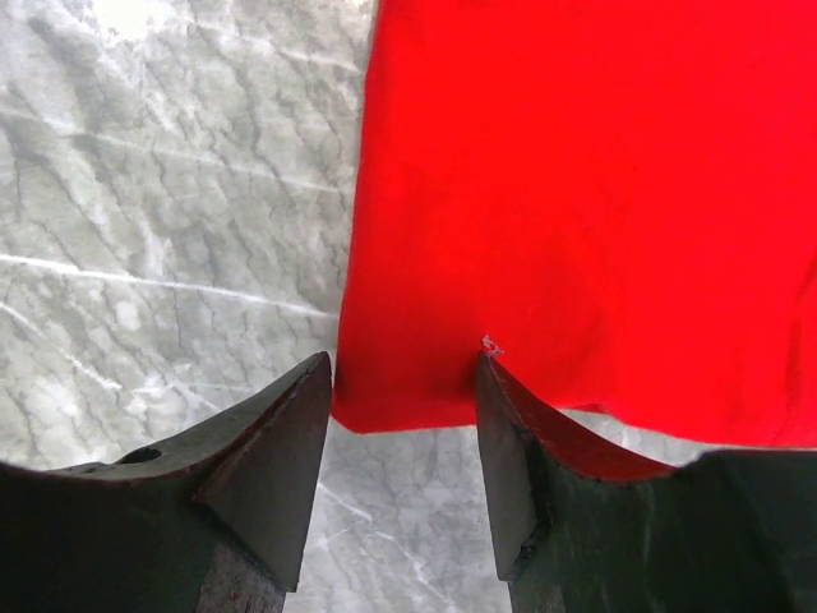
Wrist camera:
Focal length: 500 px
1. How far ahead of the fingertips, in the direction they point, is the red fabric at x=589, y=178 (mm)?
47
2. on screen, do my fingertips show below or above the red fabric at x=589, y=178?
below
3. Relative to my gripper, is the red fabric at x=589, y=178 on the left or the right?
right
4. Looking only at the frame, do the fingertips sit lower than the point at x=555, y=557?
no
